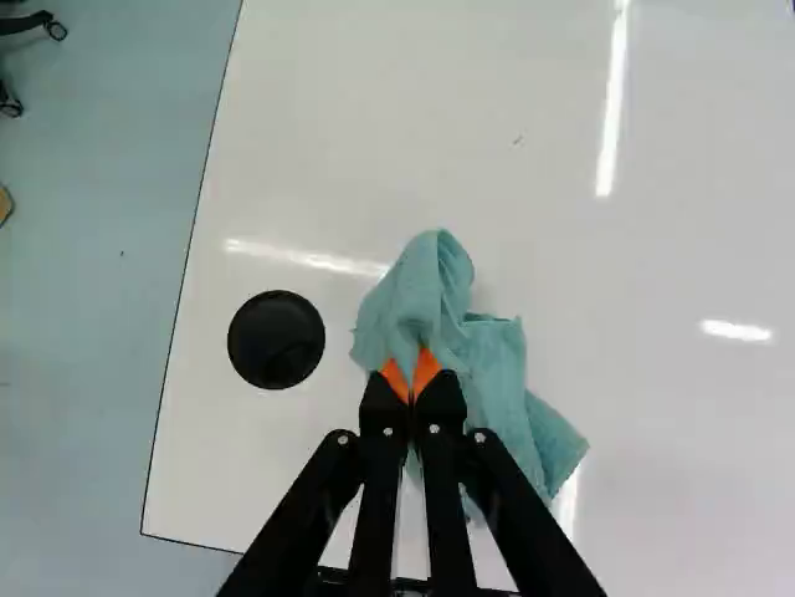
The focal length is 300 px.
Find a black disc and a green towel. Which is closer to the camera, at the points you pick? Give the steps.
Black disc: pixel (276, 340), depth ≈ 25.8 cm
Green towel: pixel (497, 361), depth ≈ 22.0 cm
Compare the depths: 22.0 < 25.8
Closer: green towel
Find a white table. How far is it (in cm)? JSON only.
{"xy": [373, 124], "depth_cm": 28.0}
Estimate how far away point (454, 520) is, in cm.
9.3
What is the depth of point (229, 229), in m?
0.270
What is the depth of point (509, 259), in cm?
27.1
